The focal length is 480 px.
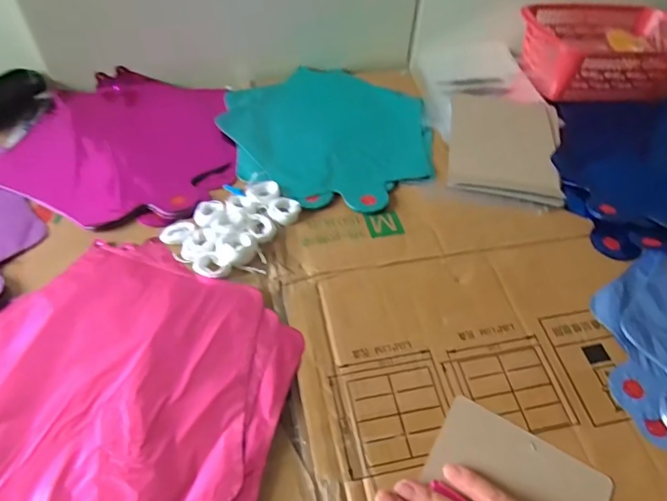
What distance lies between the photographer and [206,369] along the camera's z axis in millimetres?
361

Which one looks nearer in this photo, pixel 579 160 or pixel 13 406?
pixel 13 406

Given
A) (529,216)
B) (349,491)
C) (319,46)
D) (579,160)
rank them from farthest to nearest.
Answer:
(319,46), (579,160), (529,216), (349,491)

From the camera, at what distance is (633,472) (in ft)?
1.096

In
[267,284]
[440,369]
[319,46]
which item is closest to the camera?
[440,369]

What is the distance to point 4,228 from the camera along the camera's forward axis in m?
0.448

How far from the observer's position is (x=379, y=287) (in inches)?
16.37

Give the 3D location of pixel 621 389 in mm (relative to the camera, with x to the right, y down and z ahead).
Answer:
(221, 107, 371)

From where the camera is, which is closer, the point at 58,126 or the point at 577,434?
the point at 577,434

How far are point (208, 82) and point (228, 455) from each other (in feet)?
2.033

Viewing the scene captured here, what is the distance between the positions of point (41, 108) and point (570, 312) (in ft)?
2.091

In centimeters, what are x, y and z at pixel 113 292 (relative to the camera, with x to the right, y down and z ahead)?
(-18.1, 3.5, 40.0)

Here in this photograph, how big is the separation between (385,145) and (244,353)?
0.964ft

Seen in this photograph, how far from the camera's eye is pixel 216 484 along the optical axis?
309mm

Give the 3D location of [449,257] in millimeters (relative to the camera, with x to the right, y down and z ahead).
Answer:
(106, 7, 440)

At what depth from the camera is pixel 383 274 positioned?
425 millimetres

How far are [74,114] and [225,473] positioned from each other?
1.568 ft

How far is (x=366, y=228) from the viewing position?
0.460 m

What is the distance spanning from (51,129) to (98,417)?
378mm

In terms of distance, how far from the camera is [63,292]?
0.404 m

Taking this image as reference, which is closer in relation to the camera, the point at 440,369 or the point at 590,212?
the point at 440,369

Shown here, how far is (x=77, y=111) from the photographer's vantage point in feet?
1.949

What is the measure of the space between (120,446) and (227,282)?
0.476ft
